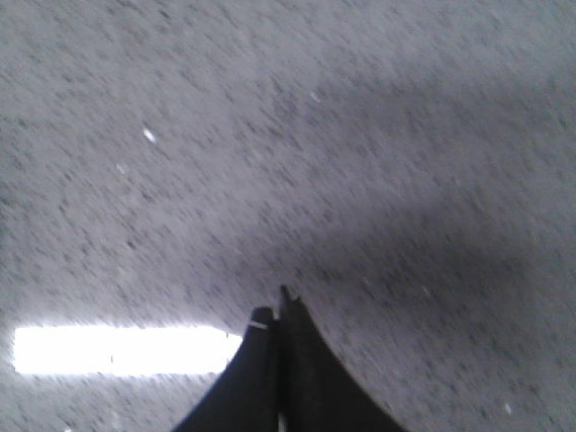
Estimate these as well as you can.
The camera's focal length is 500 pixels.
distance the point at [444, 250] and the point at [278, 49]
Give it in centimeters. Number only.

12.7

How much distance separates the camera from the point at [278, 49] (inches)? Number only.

9.7

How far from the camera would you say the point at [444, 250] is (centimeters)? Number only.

24.2

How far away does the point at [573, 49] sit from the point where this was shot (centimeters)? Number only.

24.9

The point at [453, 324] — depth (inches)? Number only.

9.4

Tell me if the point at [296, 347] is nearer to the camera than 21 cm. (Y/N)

Y

